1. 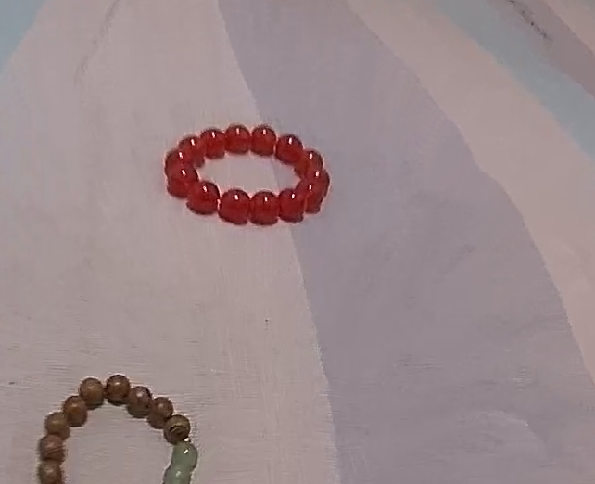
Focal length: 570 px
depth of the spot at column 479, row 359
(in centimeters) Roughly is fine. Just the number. 23
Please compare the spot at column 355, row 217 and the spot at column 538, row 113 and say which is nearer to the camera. spot at column 355, row 217
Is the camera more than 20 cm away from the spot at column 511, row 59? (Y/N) Y
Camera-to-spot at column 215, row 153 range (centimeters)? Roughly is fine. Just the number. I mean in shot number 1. 28
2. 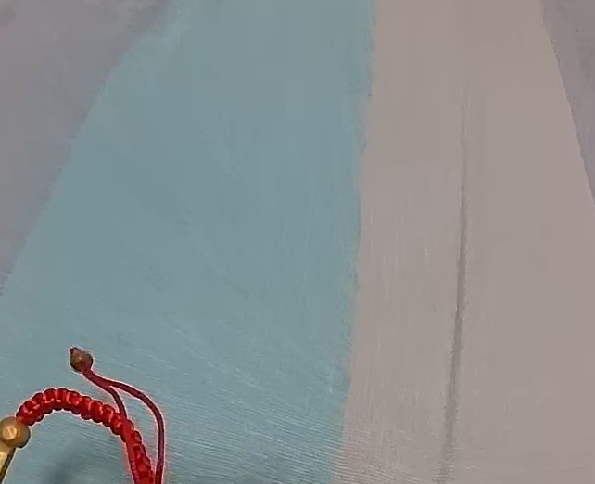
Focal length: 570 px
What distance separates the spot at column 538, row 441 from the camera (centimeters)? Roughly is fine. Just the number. 22
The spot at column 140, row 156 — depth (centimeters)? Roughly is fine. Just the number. 27
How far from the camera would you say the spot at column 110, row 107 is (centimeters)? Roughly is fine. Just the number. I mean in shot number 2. 29
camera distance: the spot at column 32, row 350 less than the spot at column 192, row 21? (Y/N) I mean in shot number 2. Y
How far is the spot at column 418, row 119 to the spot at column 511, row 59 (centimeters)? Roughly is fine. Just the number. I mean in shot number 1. 29
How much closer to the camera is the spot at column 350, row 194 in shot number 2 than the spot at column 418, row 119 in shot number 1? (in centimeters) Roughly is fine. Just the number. 10
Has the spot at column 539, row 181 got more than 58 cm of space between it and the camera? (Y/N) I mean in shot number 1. N
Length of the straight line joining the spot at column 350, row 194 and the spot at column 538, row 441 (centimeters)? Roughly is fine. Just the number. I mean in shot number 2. 14
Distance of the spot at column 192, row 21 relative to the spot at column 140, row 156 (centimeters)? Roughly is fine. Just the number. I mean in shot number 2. 13
